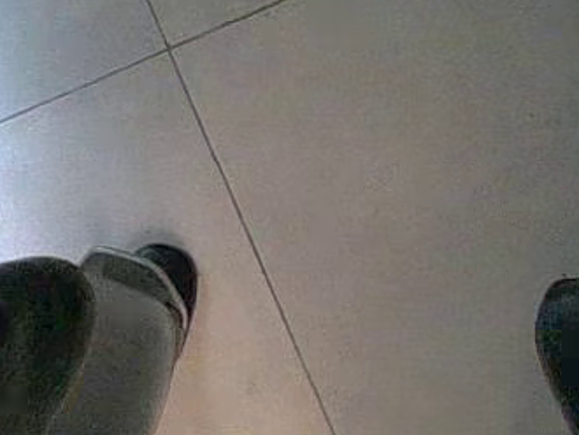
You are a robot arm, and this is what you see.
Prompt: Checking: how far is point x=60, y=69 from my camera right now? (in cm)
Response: 58.5

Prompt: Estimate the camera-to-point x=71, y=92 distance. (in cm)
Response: 58.8

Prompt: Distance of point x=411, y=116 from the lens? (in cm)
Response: 61.2

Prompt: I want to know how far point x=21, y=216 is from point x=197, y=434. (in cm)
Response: 24.5

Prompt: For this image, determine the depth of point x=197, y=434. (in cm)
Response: 61.9

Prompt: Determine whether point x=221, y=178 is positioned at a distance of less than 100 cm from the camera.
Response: Yes

